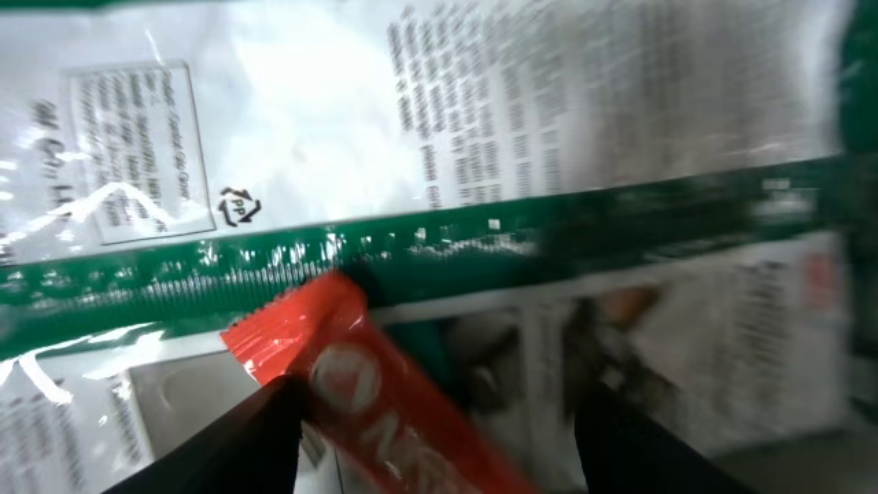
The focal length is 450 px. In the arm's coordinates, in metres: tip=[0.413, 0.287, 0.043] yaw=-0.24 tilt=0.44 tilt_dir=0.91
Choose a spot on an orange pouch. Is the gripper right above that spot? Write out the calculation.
Orange pouch: pixel (382, 412)
Spot straight below the gripper: (435, 399)
Gap right in the image ≈ -0.012 m
Gap up in the image ≈ -0.002 m
Image right, in the arm's axes = (cos(yaw), sin(yaw)) = (cos(-0.24), sin(-0.24)) = (0.971, -0.238)
Image up, in the arm's axes = (-sin(yaw), cos(yaw)) = (0.238, 0.971)
Move = gap right × image right + gap up × image up = -0.012 × (0.971, -0.238) + (-0.002) × (0.238, 0.971) = (-0.012, 0.001) m
Target = tip + move = (0.413, 0.287) + (-0.012, 0.001) = (0.401, 0.288) m
Length of the move = √((-0.012)² + 0.001²) = 0.012 m
Lined up (within 0.02 m)? 0.012 < 0.02, so yes
